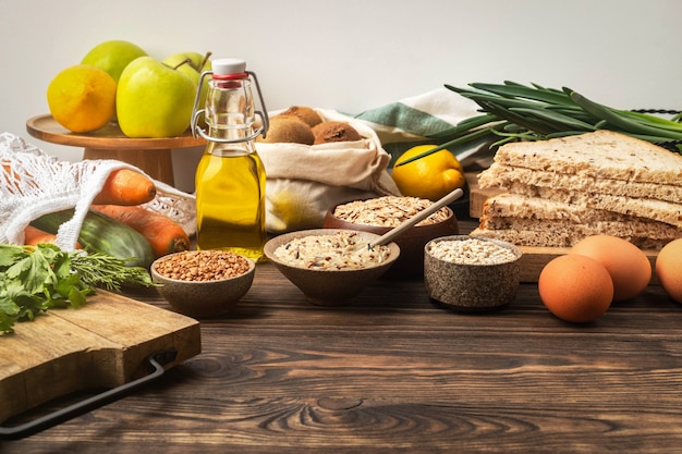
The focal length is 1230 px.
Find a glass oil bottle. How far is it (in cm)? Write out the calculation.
Position in the image: (231, 161)
Endpoints: (229, 59), (233, 250)
Size in the image = sqrt((233 - 229)**2 + (250 - 59)**2) = 191 px
Physical size ~ 17.5 cm
Distance from the camera = focal length * physical size / size in the image = 1230 * 17.5 / 191 = 112.7 cm
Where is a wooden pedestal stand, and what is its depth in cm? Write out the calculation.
Position in the image: (118, 145)
Endpoints: (26, 127), (203, 145)
Size in the image = sqrt((203 - 26)**2 + (145 - 127)**2) = 178 px
Physical size ~ 18.0 cm
Distance from the camera = focal length * physical size / size in the image = 1230 * 18.0 / 178 = 124.4 cm
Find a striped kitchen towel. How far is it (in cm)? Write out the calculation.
Position in the image: (426, 124)
Endpoints: (354, 115), (489, 139)
Size in the image = sqrt((489 - 354)**2 + (139 - 115)**2) = 137 px
Physical size ~ 14.9 cm
Distance from the camera = focal length * physical size / size in the image = 1230 * 14.9 / 137 = 133.8 cm
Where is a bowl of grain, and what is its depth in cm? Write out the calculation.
Position in the image: (330, 262)
Endpoints: (266, 256), (391, 265)
Size in the image = sqrt((391 - 266)**2 + (265 - 256)**2) = 125 px
Physical size ~ 10.4 cm
Distance from the camera = focal length * physical size / size in the image = 1230 * 10.4 / 125 = 102.3 cm
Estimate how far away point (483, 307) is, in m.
1.013
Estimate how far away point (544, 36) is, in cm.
136.4
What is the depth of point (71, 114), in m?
1.219
